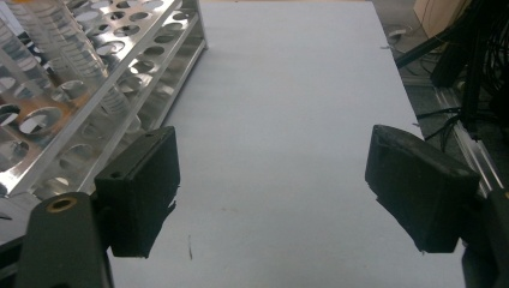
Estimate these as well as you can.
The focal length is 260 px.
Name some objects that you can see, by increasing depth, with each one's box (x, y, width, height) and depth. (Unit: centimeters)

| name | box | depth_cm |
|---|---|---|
| metal test tube rack | [0, 0, 206, 242] | 12.5 |
| clear test tube | [7, 0, 123, 115] | 13.3 |
| clear test tube | [0, 19, 52, 79] | 16.5 |

